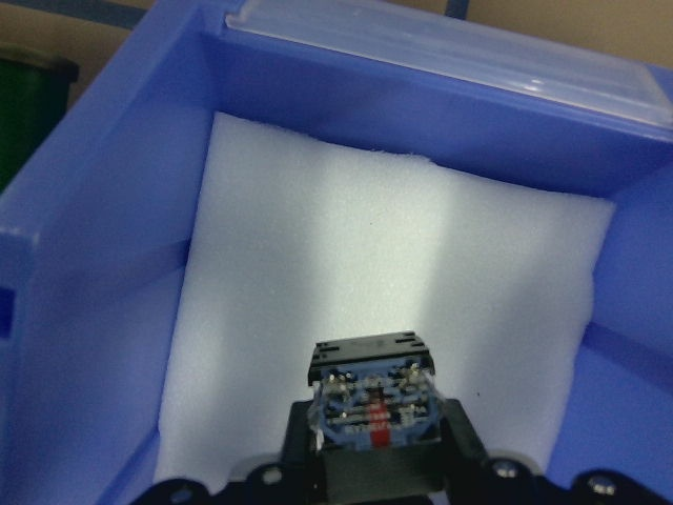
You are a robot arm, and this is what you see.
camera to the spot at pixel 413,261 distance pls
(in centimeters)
About 21cm.

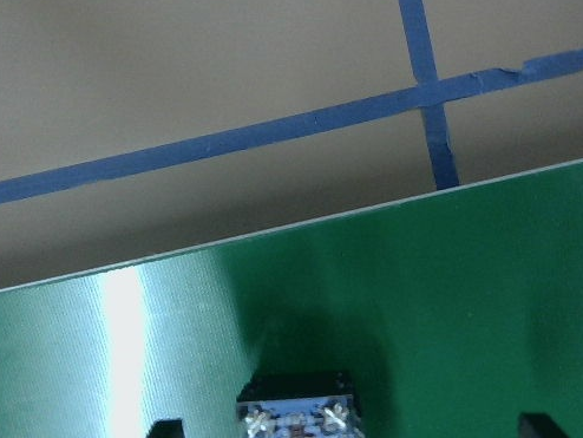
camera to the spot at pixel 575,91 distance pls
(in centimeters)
About 23cm.

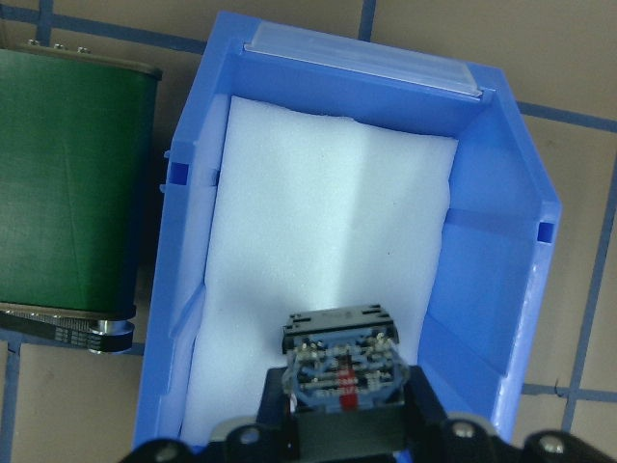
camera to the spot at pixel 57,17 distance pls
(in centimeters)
About 32cm.

